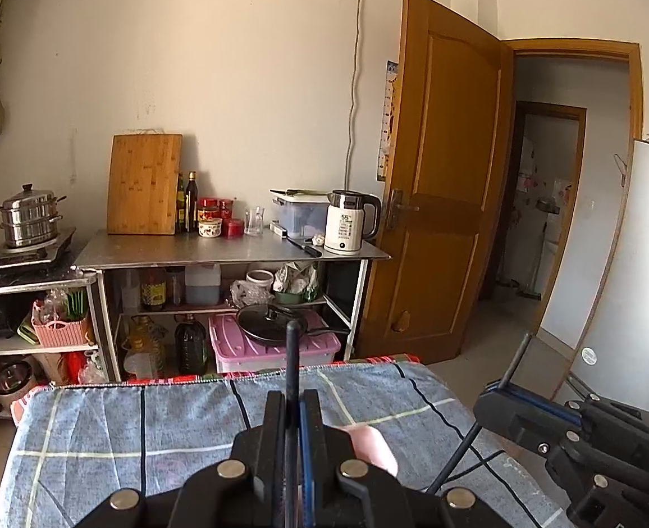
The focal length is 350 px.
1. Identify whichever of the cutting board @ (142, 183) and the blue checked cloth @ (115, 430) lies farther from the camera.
cutting board
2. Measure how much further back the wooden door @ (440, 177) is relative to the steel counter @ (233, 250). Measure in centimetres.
28
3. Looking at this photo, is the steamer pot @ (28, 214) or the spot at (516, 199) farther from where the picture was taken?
spot at (516, 199)
